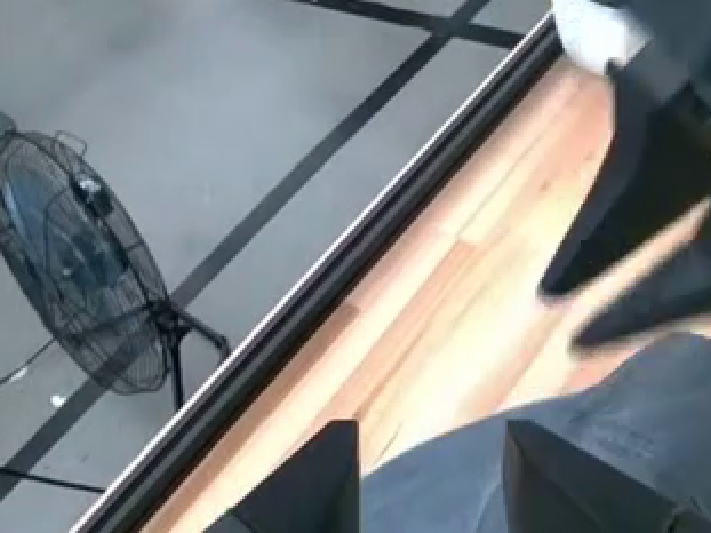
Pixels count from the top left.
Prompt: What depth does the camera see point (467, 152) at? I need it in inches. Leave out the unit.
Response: 21.6

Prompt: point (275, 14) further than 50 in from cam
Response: Yep.

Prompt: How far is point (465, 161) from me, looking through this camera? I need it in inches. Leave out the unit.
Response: 21.5

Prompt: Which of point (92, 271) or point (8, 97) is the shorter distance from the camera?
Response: point (92, 271)

